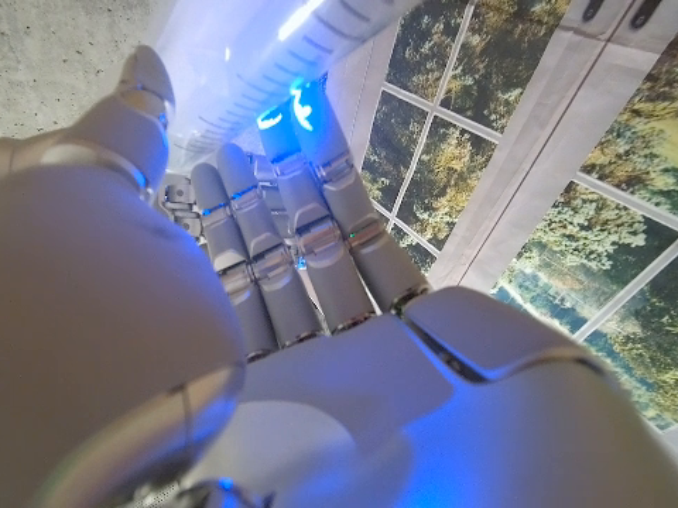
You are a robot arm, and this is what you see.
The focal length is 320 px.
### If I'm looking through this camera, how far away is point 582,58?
approximately 0.397 meters

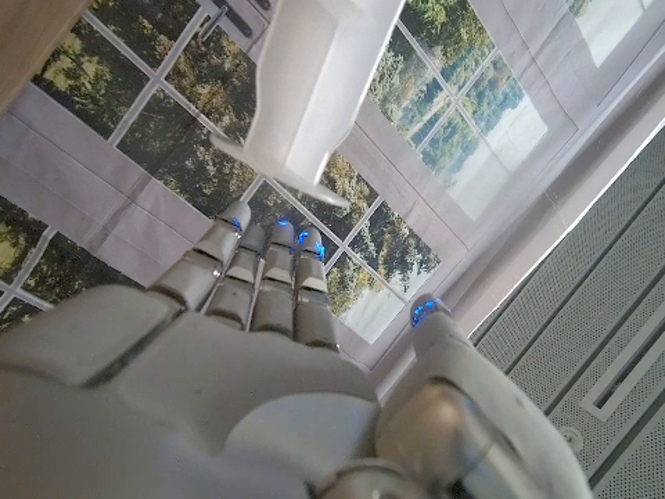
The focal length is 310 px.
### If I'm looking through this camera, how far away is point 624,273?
approximately 1.217 meters

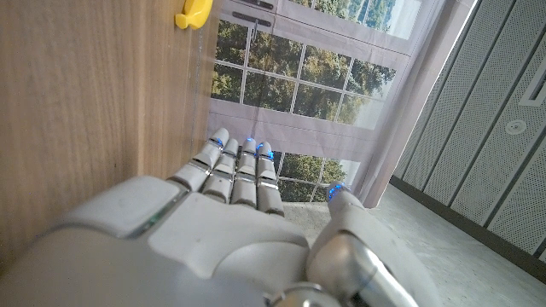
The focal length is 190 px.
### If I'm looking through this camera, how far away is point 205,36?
approximately 0.437 meters

